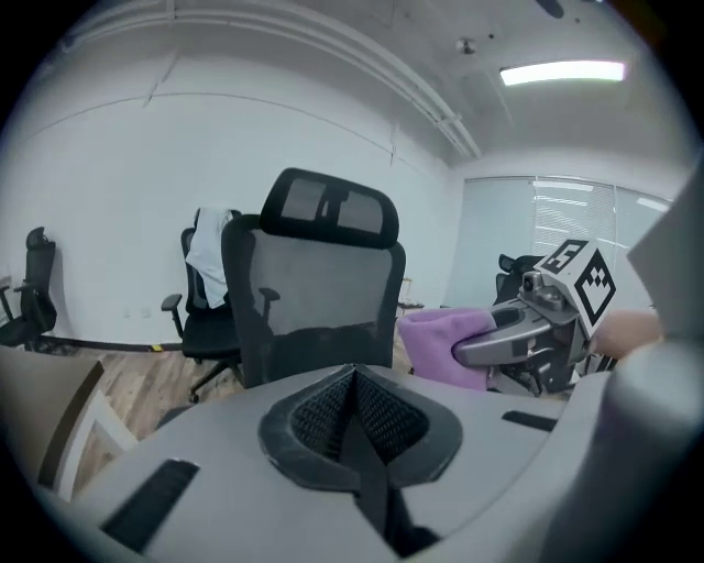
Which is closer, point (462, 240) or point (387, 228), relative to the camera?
point (387, 228)

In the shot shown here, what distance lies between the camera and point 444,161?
216.1 centimetres

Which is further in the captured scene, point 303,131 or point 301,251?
point 303,131

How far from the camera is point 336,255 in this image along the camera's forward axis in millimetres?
446

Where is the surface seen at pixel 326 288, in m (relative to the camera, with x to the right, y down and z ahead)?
(-0.067, 0.013, 0.433)

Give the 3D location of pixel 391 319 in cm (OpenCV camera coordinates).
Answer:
(12.4, 11.2, 51.2)

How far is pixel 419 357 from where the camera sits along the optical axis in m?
0.167

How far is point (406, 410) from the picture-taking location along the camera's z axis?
6.3 centimetres

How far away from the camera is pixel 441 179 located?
7.193 feet

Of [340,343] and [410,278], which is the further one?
[410,278]

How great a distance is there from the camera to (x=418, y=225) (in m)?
2.085

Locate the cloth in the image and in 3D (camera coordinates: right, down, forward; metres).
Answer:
(439, 343), at (0.092, 0.063, 0.158)

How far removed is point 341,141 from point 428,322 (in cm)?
182.9

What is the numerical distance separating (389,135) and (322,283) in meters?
2.156

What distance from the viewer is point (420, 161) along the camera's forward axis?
189.2 cm

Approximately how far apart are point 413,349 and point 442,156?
10.590 feet

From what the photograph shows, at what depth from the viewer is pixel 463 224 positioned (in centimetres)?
217.5

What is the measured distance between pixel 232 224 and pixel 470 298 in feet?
8.857
